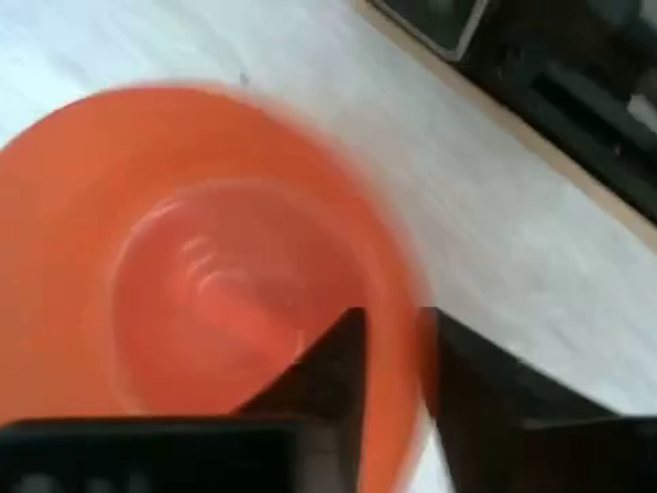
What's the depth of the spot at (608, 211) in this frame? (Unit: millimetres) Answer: about 142 mm
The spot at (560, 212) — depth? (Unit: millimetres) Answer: about 145 mm
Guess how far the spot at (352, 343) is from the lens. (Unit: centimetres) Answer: about 8.4 cm
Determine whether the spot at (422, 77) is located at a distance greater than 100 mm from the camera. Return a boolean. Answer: true
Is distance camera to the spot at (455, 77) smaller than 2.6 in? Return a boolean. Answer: false
